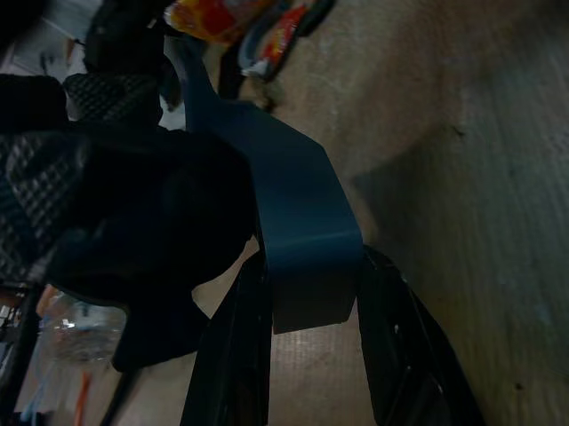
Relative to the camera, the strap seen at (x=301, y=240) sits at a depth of 9.0 cm.
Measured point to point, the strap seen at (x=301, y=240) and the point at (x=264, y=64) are 24.0 cm apart.
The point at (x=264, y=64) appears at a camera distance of 29.2 cm.
